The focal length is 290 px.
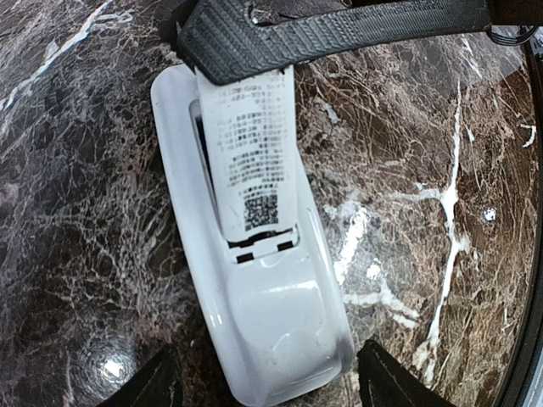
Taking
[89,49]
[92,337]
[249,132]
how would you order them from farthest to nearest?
[89,49] → [92,337] → [249,132]

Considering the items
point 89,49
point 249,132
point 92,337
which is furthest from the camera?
point 89,49

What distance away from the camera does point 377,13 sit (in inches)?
2.11

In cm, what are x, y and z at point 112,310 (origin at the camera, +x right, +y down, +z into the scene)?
(-5.7, 4.0, 9.4)

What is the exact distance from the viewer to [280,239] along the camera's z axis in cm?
9.0

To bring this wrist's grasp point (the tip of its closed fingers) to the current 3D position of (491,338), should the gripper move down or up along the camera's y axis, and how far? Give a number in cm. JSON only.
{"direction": "down", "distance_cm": 3.0}

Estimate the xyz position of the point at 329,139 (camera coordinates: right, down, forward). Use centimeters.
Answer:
(3.0, -3.0, 12.8)

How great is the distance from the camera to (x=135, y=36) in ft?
0.387

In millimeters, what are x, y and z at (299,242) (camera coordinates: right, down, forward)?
(11, 12, 92)

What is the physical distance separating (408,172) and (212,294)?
0.365ft

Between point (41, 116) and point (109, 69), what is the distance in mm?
39

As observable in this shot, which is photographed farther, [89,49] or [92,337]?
[89,49]

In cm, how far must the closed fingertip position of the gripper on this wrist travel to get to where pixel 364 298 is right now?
4.9

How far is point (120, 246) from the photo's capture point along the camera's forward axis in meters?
0.100

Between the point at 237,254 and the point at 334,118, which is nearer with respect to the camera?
the point at 237,254

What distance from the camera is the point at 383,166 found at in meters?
0.132

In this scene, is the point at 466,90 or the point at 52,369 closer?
the point at 52,369

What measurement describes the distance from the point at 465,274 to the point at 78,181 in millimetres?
195

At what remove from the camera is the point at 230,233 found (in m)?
0.085

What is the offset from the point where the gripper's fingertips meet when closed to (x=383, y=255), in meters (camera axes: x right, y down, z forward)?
(0.051, -0.031, 0.030)

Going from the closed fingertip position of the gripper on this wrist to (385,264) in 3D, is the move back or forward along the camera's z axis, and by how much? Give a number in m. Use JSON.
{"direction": "forward", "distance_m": 0.030}

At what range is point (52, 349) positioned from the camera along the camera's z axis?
8.4 cm

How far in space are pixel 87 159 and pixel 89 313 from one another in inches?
2.39

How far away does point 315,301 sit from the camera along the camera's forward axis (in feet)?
0.296

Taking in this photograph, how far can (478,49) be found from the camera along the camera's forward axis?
0.620ft

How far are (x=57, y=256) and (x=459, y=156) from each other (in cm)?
21.3
